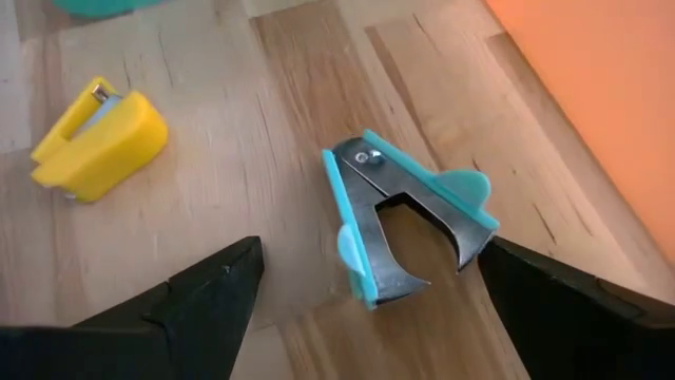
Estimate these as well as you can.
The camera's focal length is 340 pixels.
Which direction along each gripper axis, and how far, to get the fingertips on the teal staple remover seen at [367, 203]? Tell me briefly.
To get to the teal staple remover seen at [367, 203]: 0.4cm left, 1.8cm up and 0.5cm back.

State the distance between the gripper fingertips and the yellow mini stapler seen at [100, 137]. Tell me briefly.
About 8.9cm from the yellow mini stapler seen at [100, 137].

